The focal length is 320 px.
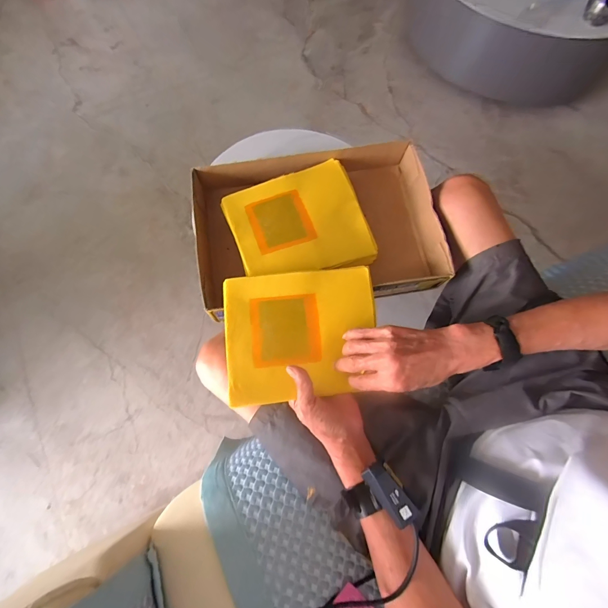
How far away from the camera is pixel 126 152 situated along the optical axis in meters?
1.24

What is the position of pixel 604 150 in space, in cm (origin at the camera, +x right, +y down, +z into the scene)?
(115.3, -58.9, 121.9)

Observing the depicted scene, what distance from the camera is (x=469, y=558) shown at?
1.215ft

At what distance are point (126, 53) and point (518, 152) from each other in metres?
1.71

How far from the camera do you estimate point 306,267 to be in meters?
0.53

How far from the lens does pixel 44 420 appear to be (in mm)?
884

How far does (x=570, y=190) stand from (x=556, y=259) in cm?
39.9

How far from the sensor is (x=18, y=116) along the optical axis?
121.1cm

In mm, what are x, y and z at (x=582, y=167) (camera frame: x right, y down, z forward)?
(1081, -529, 1232)

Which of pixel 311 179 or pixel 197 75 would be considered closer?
pixel 311 179

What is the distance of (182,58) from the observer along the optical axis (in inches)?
49.34

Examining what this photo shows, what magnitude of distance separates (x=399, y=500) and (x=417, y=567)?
0.08 metres

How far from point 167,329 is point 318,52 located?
4.538 feet

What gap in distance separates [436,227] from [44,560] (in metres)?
1.18

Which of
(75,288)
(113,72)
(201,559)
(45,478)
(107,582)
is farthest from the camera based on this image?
(113,72)

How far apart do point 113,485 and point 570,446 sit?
1.02 m

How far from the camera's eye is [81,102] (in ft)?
4.05

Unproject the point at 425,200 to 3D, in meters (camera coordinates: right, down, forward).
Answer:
(0.216, -0.183, 0.564)

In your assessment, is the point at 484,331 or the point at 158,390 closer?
the point at 484,331

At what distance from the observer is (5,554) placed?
2.557 feet

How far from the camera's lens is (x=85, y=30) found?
4.878 feet

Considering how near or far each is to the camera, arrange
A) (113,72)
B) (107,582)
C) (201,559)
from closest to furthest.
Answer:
(107,582) → (201,559) → (113,72)

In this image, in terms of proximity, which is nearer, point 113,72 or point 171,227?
point 171,227
